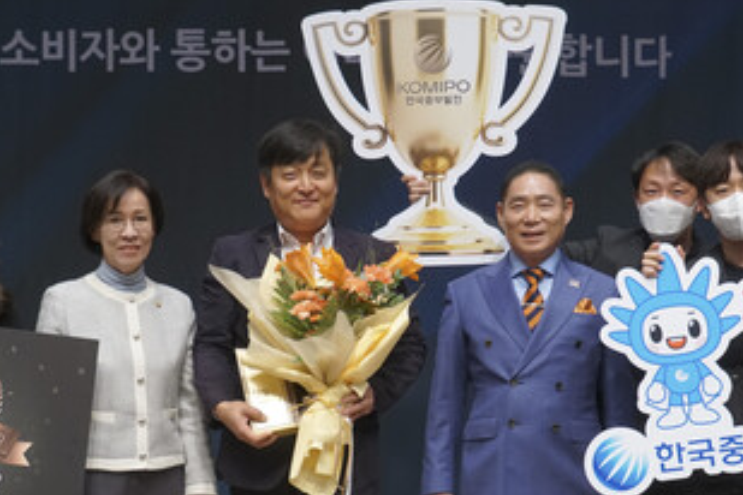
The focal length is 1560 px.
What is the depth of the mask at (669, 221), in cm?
429.0
